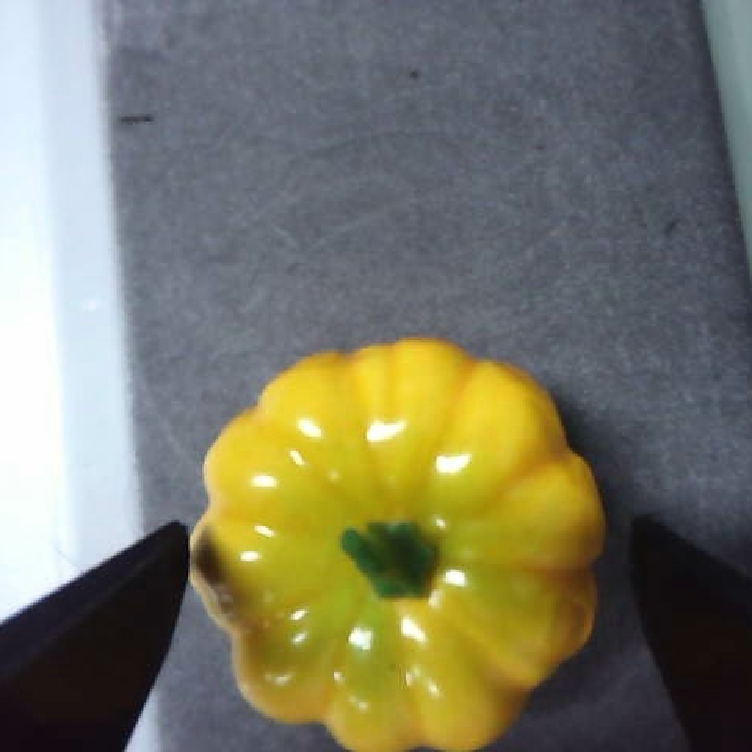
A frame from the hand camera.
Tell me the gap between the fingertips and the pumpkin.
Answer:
around 4 mm
